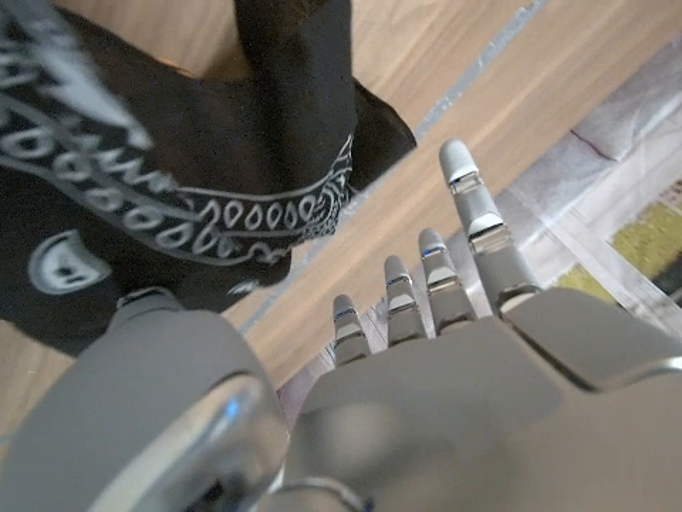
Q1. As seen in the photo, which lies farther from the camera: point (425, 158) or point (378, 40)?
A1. point (425, 158)

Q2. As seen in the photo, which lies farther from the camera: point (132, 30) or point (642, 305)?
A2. point (642, 305)

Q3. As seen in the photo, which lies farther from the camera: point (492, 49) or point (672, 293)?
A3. point (672, 293)

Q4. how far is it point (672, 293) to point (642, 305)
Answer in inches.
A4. 1.2 inches

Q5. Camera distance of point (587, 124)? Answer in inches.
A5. 17.2 inches

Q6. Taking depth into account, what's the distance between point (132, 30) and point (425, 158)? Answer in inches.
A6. 10.5 inches

